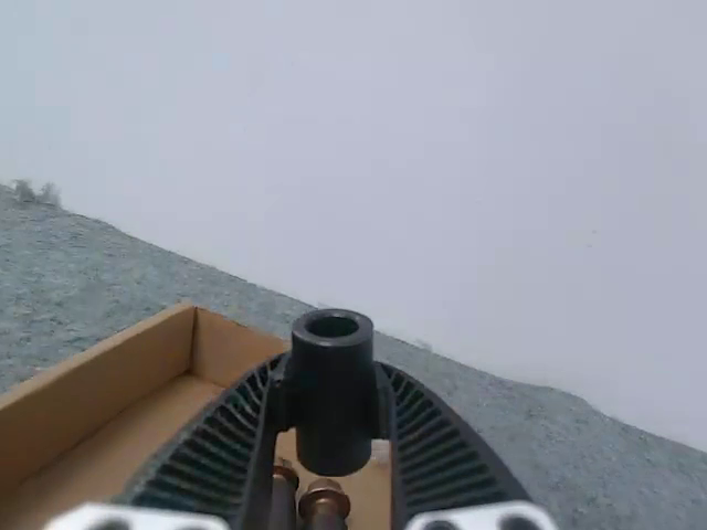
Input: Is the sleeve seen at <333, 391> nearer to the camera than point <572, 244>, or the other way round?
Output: the sleeve seen at <333, 391>
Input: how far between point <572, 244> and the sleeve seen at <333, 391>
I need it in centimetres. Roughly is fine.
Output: 32 cm
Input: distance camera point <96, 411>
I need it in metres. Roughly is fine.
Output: 0.21 m
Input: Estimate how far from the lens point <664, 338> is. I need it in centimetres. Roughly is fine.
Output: 38 cm
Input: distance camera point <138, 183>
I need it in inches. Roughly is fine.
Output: 17 in
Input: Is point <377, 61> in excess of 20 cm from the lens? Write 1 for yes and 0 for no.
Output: 1
